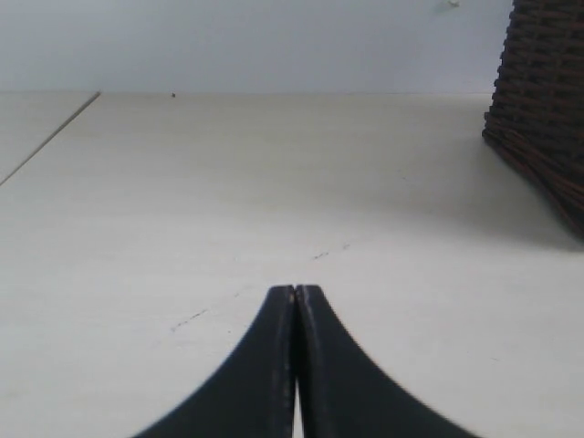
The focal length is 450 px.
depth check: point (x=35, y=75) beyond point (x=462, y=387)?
yes

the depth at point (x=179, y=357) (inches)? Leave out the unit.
11.8

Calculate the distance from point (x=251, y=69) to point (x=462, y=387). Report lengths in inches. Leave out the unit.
19.8

